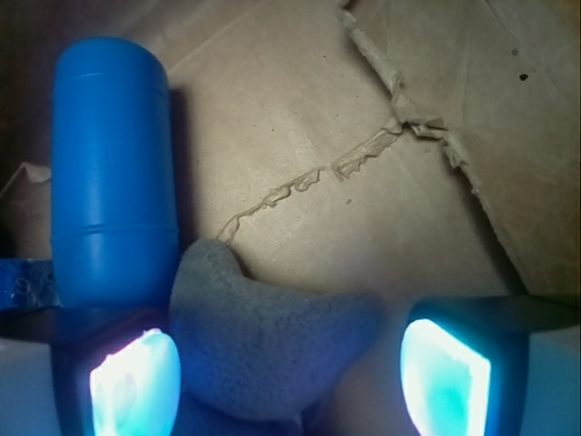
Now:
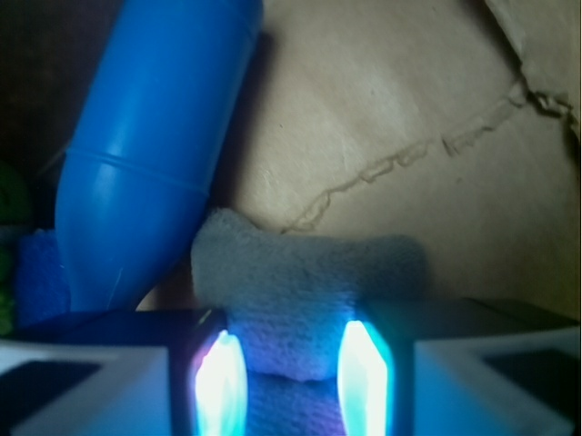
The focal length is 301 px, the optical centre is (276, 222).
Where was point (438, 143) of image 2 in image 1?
[329, 170]
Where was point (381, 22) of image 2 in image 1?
[279, 70]
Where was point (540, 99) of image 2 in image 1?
[413, 127]
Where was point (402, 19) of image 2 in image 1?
[296, 67]
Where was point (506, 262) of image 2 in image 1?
[396, 272]
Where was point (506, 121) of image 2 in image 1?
[387, 148]
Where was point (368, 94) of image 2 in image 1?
[269, 131]
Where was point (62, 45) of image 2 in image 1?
[15, 97]
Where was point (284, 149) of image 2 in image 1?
[201, 180]
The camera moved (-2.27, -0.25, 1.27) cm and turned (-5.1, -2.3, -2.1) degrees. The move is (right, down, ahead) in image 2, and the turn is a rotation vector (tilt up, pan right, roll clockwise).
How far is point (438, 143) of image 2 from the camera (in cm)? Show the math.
Same point in image 1: (329, 170)
Lens distortion: small
Corrected for the turn = (329, 170) rotated by (5.1, 2.3, 2.1) degrees = (345, 144)
Disparity in x = 345 - 438 = -93 px
Pixels from centre = 345 - 276 = 69 px
Depth = (focal length · move right - pixels from centre · move ahead) / disparity = (301 · (-2.27) - 69 · 1.27) / (-93) = (-683.27 - 87.63) / (-93) = -770.9 / (-93) = 8.3 cm
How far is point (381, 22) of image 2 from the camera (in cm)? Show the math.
Same point in image 1: (279, 70)
Lens distortion: too large to triangulate
Depth by eye ≈ 8.1 cm
